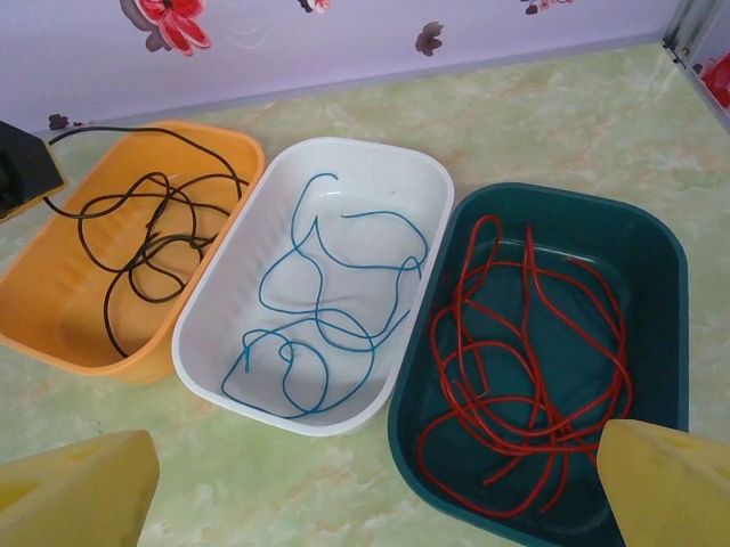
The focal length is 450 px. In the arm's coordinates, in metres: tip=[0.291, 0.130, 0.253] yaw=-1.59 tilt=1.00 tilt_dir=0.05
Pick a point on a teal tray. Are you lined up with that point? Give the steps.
Teal tray: pixel (673, 342)
Where the gripper would land if it went straight down: (420, 517)
Offset right in the picture: about 0.169 m
Offset up in the picture: about 0.089 m
Picture right, in the arm's axes = (cos(yaw), sin(yaw)) = (cos(-1.59), sin(-1.59)) = (-0.019, -1.000)
Picture up, in the arm's axes = (-sin(yaw), cos(yaw)) = (1.000, -0.019)
Move = offset right * picture right + offset up * picture up = 0.169 * (-0.019, -1.000) + 0.089 * (1.000, -0.019) = (0.086, -0.171) m
Goal = tip + move = (0.291, 0.130) + (0.086, -0.171) = (0.377, -0.041) m
Distance to move = sqrt(0.086^2 + (-0.171)^2) = 0.191 m
Lined up (within 0.02 m)? 0.191 >= 0.02, so no
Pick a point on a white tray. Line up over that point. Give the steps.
White tray: pixel (376, 181)
Where the gripper would land if it went straight down: (420, 517)
Offset right in the picture: about -0.018 m
Offset up in the picture: about 0.278 m
Picture right, in the arm's axes = (cos(yaw), sin(yaw)) = (cos(-1.59), sin(-1.59)) = (-0.019, -1.000)
Picture up, in the arm's axes = (-sin(yaw), cos(yaw)) = (1.000, -0.019)
Move = offset right * picture right + offset up * picture up = -0.018 * (-0.019, -1.000) + 0.278 * (1.000, -0.019) = (0.278, 0.013) m
Goal = tip + move = (0.291, 0.130) + (0.278, 0.013) = (0.569, 0.143) m
Distance to move = sqrt(0.278^2 + 0.013^2) = 0.278 m
Lined up before moving (within 0.02 m)? 0.278 >= 0.02, so no
